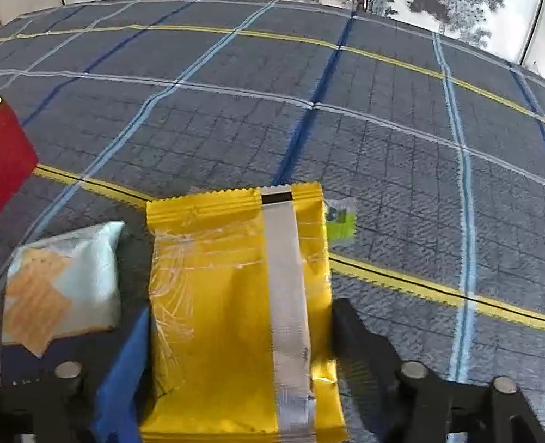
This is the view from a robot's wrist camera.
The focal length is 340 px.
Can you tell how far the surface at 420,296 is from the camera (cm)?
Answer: 13.3 centimetres
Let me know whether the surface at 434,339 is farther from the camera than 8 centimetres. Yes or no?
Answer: yes
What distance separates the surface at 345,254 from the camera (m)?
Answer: 0.145 metres
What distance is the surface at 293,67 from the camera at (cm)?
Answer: 24.4 centimetres
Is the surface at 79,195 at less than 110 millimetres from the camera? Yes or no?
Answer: no
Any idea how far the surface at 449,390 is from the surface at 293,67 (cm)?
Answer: 24.2 centimetres
